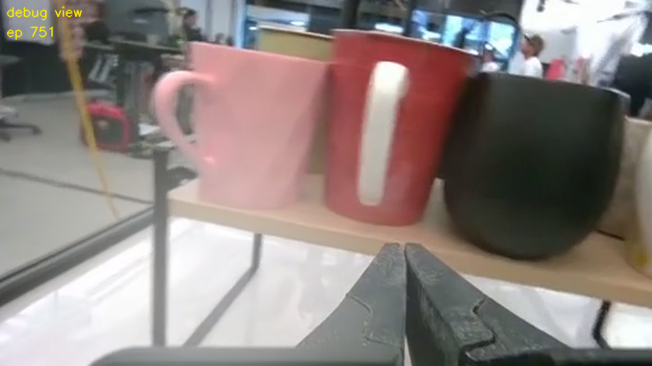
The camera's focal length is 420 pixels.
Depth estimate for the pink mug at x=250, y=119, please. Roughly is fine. About 267 mm
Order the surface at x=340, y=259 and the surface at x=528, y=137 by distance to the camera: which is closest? The surface at x=528, y=137
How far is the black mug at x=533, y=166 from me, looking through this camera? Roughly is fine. About 226 mm
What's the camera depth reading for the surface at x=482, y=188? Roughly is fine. About 243 mm
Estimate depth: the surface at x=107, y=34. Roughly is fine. About 4127 mm
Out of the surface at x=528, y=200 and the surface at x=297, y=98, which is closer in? The surface at x=528, y=200
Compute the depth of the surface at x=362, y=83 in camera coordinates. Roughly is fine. About 257 mm
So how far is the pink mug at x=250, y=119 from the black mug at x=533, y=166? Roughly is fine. About 172 mm
